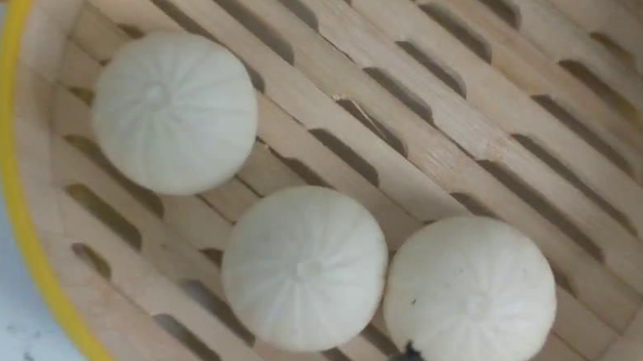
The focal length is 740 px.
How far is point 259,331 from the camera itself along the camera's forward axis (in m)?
0.219

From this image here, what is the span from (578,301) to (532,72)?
0.077 m

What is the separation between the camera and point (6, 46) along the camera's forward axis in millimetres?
221

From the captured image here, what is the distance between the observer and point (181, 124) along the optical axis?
220mm

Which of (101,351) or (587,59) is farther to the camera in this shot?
(587,59)

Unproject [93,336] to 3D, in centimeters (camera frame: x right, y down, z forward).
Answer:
(-6.7, 4.6, 21.2)

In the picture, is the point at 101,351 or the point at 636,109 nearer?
the point at 101,351

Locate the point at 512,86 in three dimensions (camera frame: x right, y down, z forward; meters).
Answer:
(0.063, -0.031, 0.253)

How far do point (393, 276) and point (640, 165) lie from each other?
9.3 cm

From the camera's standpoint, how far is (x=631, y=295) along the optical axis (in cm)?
24.4

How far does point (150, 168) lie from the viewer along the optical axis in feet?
0.733

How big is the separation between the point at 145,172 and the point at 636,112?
16.0cm

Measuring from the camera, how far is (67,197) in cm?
24.3

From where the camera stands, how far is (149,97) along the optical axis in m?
0.218

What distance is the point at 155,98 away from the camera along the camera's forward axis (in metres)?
0.218

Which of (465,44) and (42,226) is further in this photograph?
(465,44)

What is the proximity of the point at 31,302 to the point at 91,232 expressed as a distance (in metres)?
0.058

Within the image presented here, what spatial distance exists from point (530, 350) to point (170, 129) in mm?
123

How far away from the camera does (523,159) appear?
0.250 metres

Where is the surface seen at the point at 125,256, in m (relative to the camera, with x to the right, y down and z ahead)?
(-0.065, 0.025, 0.243)

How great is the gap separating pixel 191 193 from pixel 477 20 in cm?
11.1
